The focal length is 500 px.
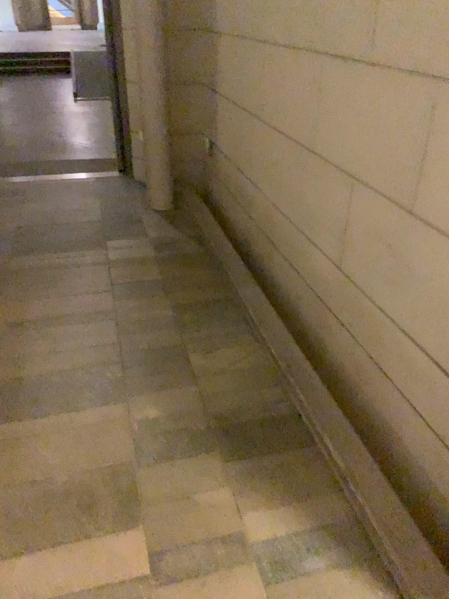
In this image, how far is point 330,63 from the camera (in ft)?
6.56

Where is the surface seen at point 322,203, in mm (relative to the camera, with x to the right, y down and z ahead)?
(442, -398, 2217)

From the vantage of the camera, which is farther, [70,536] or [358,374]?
[358,374]

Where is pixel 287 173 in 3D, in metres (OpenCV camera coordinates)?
(0.33, -0.62, 2.57)

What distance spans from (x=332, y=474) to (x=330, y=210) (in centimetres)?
108

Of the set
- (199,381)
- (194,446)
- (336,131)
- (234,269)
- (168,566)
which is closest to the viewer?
(168,566)

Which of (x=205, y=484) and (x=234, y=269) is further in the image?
(x=234, y=269)

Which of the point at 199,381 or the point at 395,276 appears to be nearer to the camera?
the point at 395,276

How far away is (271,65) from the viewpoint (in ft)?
8.56

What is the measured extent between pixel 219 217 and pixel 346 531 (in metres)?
2.82

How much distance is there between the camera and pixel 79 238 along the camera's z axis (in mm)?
3455

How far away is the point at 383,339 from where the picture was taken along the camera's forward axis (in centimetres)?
185

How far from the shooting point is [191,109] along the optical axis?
13.9ft

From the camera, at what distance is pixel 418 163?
1523 millimetres

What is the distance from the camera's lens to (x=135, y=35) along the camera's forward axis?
12.9 ft

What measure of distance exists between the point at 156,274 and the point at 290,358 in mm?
1142

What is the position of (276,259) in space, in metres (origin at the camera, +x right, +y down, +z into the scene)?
(0.31, -0.19, 2.91)

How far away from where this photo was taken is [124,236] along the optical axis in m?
3.50

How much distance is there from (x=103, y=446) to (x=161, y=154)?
256 centimetres

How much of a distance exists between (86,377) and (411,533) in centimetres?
140

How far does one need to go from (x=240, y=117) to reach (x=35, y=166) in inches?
99.1

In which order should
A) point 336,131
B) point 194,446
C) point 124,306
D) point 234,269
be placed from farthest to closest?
point 234,269 → point 124,306 → point 336,131 → point 194,446

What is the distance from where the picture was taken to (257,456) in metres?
1.82
